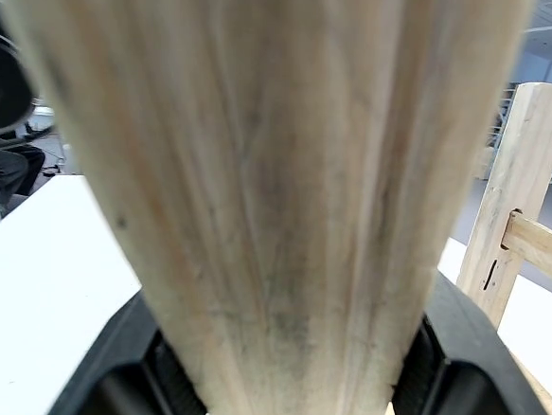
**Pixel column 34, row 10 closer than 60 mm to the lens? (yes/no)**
Yes.

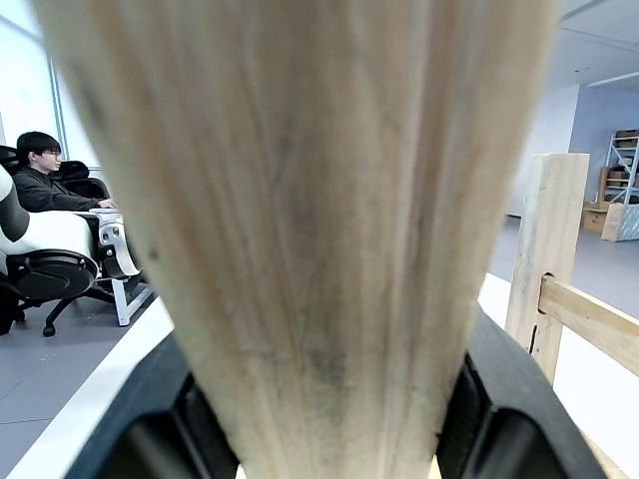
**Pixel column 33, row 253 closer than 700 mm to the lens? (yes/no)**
Yes.

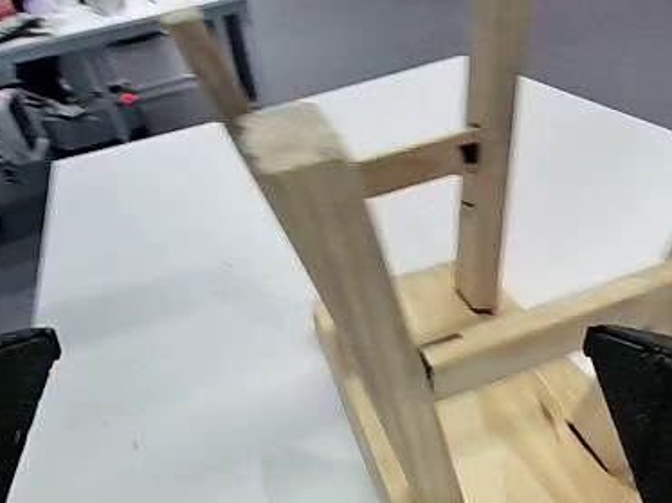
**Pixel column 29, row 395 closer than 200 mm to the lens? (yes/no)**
Yes.

